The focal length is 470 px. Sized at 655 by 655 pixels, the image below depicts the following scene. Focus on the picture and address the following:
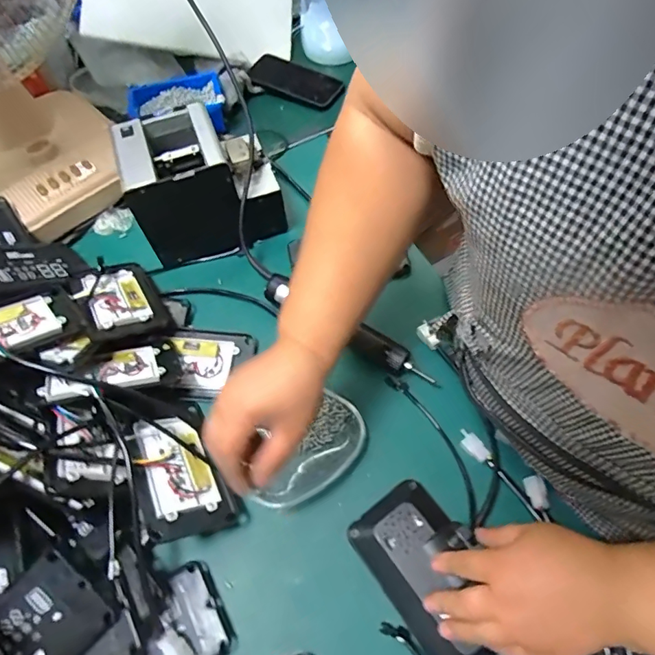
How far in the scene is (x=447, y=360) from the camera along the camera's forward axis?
540mm

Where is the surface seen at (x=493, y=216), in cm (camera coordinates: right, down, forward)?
(8.6, -5.8, 24.2)

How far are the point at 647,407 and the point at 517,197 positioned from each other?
0.128m

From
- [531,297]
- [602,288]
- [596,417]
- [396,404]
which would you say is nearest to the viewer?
[602,288]

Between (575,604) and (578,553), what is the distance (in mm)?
34

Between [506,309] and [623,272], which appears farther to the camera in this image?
[506,309]

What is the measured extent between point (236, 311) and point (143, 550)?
287 millimetres

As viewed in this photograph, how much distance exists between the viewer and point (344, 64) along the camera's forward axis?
87.5cm

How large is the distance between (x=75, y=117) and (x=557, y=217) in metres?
0.797

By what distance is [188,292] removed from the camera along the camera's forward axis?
2.035ft

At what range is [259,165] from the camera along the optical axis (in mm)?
625

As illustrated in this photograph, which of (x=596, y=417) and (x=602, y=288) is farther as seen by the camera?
(x=596, y=417)

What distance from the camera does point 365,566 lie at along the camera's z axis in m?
0.452

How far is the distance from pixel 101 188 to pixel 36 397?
0.347 metres

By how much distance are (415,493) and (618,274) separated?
33.5 cm

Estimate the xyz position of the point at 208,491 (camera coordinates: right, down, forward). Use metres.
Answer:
(-0.118, 0.163, 0.463)

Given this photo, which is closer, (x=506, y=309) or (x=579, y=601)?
(x=506, y=309)

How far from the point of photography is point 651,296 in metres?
0.203

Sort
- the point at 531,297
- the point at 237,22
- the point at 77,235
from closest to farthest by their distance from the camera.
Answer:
the point at 531,297, the point at 77,235, the point at 237,22

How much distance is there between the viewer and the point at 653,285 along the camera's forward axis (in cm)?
19.8

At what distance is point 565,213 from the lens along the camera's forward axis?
0.213 meters

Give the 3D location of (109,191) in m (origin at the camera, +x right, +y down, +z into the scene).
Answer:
(-0.321, -0.201, 0.686)

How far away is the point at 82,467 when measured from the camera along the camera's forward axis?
1.409ft
